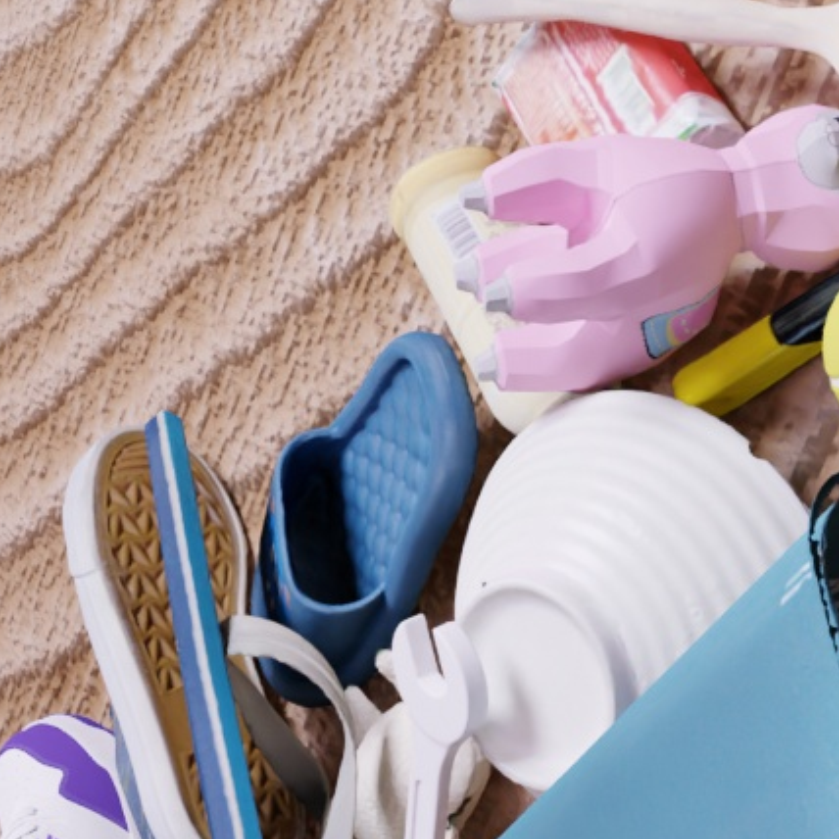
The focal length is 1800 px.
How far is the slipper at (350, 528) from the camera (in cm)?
77.3
